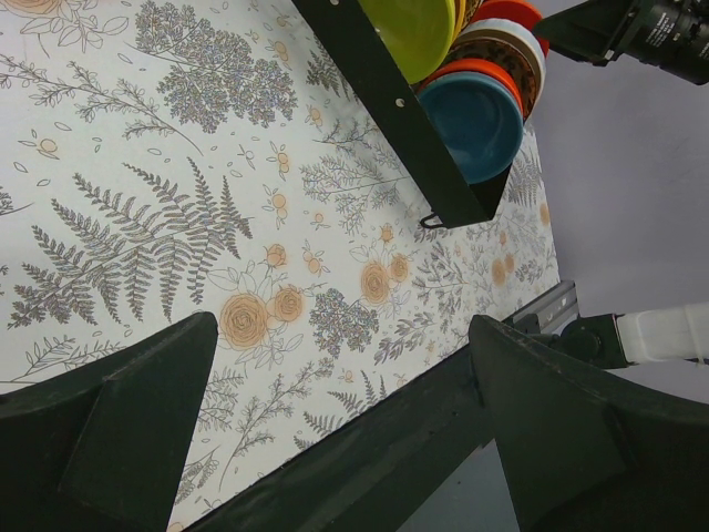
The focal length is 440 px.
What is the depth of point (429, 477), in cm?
45.0
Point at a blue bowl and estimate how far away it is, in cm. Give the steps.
Location: (471, 110)
Edges: (451, 73), (506, 167)
Apparent size = √((506 - 451)² + (167 - 73)²) = 109 px
Actual size ≈ 10.9 cm
Depth = focal length · actual size / apparent size = 440 · 10.9 / 109 = 44.0 cm
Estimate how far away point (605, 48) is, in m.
0.45
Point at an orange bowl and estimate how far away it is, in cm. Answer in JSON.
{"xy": [463, 65], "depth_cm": 40.2}
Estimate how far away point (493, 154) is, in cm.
44.0
